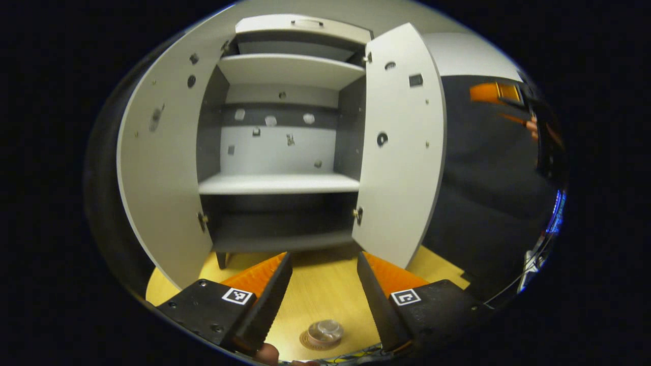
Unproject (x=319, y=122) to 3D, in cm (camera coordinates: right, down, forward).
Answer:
(-2.5, -29.9, 63.7)

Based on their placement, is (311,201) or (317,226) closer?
(317,226)

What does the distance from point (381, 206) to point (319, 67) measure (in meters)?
0.52

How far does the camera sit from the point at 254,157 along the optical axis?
2.000 feet

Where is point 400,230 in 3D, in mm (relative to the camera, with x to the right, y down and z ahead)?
(155, 107, 303)

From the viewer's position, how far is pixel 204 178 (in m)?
0.41

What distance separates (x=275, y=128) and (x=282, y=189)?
0.34m

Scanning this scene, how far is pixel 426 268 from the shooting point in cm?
43.7

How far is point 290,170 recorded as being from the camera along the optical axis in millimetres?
670

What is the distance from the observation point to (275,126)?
0.59 m

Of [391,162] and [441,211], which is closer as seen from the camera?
[391,162]

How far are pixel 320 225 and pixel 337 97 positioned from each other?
0.60 meters

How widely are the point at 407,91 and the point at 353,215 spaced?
409mm

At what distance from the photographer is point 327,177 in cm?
57.6

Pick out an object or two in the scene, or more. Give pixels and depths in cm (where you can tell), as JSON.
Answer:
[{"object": "round coaster", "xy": [306, 342]}, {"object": "clear bottle", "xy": [325, 331]}, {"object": "white cabinet", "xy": [279, 184], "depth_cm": 45.1}]

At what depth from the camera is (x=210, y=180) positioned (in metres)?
0.42

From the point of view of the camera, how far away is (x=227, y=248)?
35.7cm

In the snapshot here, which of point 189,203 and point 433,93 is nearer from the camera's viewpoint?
point 433,93
